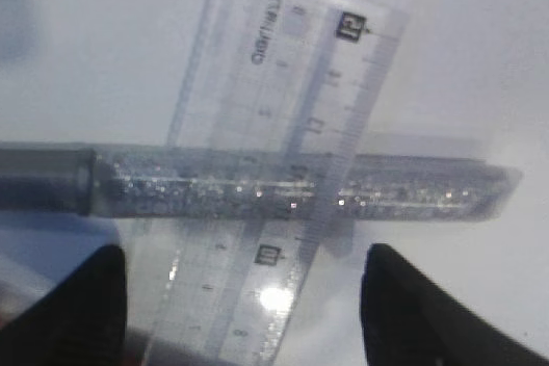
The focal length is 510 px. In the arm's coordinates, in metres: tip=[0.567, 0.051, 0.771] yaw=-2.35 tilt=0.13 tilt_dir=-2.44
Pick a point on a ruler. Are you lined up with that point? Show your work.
Ruler: pixel (282, 175)
Where the gripper would land: (245, 281)
Error right in the image ≈ 0.009 m
Error up in the image ≈ 0.027 m
Image right, in the arm's axes = (cos(yaw), sin(yaw)) = (cos(-2.35), sin(-2.35)) = (-0.703, -0.711)
Image up, in the arm's axes = (-sin(yaw), cos(yaw)) = (0.711, -0.703)
Move = error right · image right + error up · image up = 0.009 · (-0.703, -0.711) + 0.027 · (0.711, -0.703) = (0.013, -0.025) m
Goal = tip + move = (0.567, 0.051) + (0.013, -0.025) = (0.580, 0.026) m
Distance to move = √(0.013² + (-0.025)²) = 0.028 m
Lined up (within 0.02 m)? 0.028 ≥ 0.02, so no
